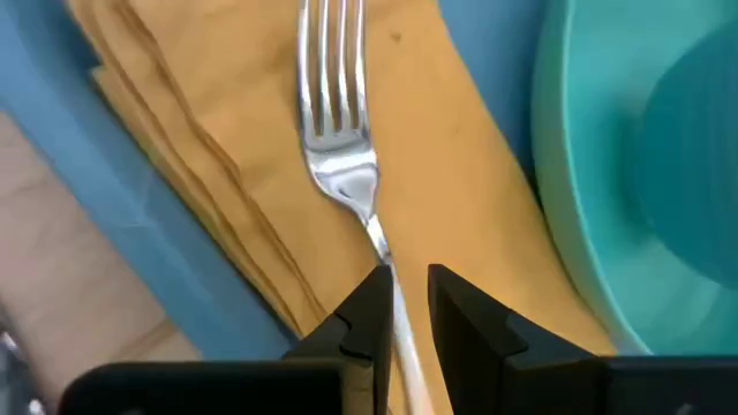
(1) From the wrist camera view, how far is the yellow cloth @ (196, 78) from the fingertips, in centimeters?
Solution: ~8.2 cm
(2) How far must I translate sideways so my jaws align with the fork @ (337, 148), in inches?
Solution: 0.9 in left
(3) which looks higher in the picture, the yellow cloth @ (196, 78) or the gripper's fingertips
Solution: the yellow cloth @ (196, 78)
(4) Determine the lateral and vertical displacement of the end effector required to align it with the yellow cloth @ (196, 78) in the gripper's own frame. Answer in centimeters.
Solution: 5.9 cm left / 5.5 cm up
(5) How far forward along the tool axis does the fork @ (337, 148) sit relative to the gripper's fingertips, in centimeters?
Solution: ~3.0 cm
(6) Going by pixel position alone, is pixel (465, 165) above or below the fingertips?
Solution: above
